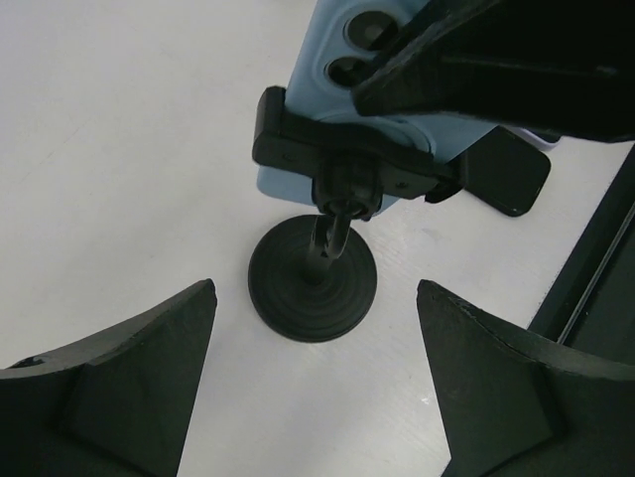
Looking down the gripper's axis, the fingertips are behind the black phone at (508,171) by 21.6 centimetres.
For the fingers to line up with the black phone at (508,171), the hand should shift 18.7 centimetres right.
